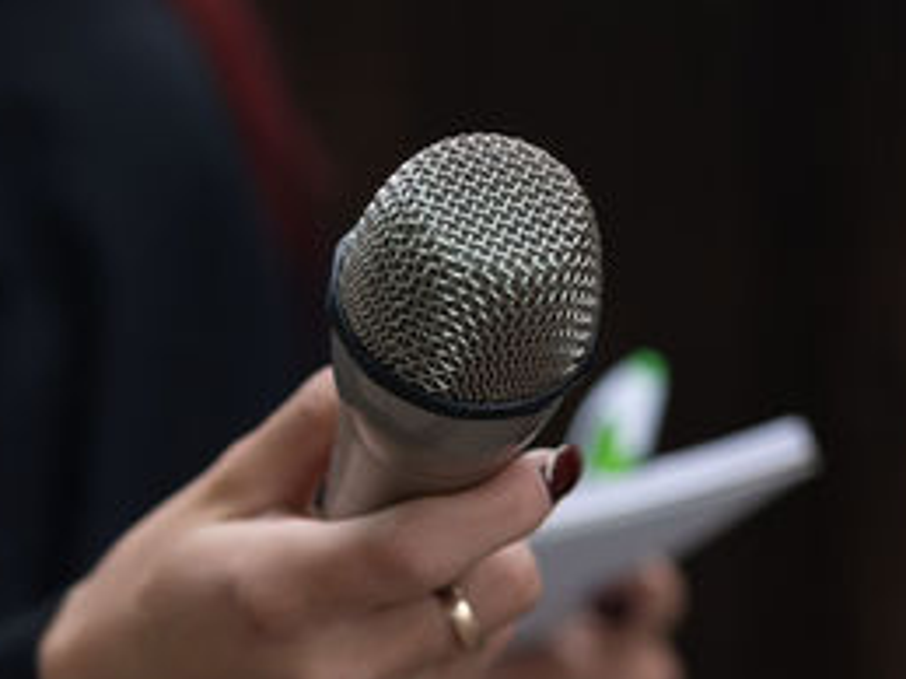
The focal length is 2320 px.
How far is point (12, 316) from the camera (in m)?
0.757
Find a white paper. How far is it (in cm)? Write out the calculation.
Location: (662, 512)
Edge pixels: (519, 628), (809, 428)
Apparent size = sqrt((809 - 519)**2 + (628 - 428)**2) = 352 px
True size ~ 8.7 cm
Distance from the camera = focal length * true size / apparent size = 2320 * 8.7 / 352 = 57.3 cm
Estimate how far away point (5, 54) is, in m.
0.792
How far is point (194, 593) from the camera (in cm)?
46.7
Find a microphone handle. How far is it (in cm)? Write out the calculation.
Location: (411, 446)
Edge pixels: (334, 446), (529, 442)
Apparent size = sqrt((529 - 334)**2 + (446 - 442)**2) = 195 px
True size ~ 3.5 cm
Distance from the camera = focal length * true size / apparent size = 2320 * 3.5 / 195 = 41.6 cm
